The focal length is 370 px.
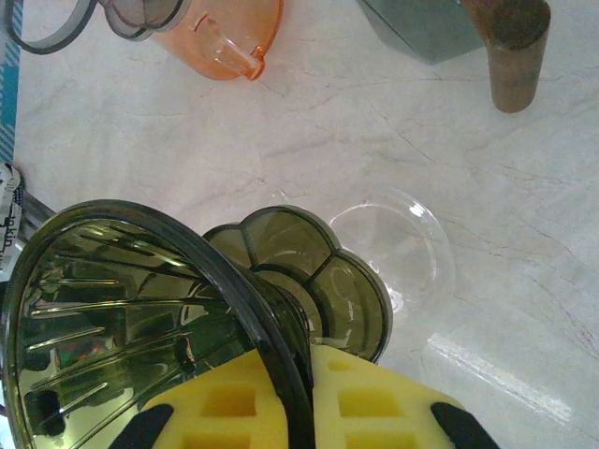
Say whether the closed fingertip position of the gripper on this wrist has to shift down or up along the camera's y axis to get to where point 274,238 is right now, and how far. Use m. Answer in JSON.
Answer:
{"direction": "up", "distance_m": 0.030}

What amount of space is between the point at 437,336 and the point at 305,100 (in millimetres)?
190

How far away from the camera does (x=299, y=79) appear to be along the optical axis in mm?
273

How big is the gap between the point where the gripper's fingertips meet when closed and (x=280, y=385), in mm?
26

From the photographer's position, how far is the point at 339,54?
25.5cm

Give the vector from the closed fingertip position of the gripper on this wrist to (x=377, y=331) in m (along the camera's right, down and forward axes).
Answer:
(0.029, 0.004, 0.044)

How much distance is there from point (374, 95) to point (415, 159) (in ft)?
0.167

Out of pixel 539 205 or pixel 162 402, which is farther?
pixel 539 205

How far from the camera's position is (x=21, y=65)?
0.478m

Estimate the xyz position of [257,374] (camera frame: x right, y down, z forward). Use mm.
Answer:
(-8, 30, 74)

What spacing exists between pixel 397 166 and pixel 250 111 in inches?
5.11

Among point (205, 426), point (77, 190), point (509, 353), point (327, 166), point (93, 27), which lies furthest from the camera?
point (77, 190)

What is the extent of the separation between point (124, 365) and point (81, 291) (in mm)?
32

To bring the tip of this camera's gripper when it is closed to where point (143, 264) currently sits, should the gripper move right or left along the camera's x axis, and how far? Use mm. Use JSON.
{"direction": "left", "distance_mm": 53}

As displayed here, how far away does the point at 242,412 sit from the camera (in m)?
0.072

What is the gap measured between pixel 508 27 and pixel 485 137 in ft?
0.322

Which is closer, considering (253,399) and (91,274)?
(253,399)

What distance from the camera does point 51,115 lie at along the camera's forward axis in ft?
1.495

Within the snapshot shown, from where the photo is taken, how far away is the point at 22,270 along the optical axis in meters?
0.106

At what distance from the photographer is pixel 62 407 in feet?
0.398

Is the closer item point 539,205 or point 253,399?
point 253,399

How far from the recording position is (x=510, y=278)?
21.6 cm

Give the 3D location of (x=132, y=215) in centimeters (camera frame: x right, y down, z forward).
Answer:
(-3.7, -0.2, 8.4)

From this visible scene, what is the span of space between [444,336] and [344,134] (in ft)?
0.498

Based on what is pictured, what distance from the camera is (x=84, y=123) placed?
0.420 m

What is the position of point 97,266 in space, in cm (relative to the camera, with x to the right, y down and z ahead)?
(-6.5, 1.3, 12.0)

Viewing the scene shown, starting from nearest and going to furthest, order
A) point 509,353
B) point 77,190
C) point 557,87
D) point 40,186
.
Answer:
point 557,87 < point 509,353 < point 77,190 < point 40,186
